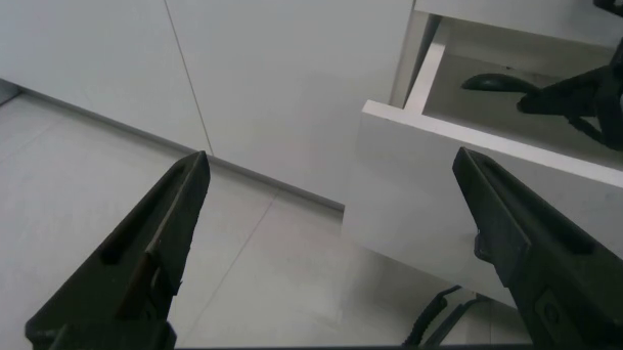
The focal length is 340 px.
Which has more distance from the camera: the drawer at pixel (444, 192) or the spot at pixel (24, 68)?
the spot at pixel (24, 68)
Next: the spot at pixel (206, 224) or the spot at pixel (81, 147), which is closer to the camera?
the spot at pixel (206, 224)
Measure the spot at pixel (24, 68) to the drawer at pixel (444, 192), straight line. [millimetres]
1129 millimeters
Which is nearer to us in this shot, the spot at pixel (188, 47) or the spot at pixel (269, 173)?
the spot at pixel (188, 47)
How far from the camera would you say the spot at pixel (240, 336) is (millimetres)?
681 millimeters
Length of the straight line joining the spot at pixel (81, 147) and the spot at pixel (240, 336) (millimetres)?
742 millimeters
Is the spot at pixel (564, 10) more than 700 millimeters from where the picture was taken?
no
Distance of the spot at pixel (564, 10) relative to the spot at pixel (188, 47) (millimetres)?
549 millimeters
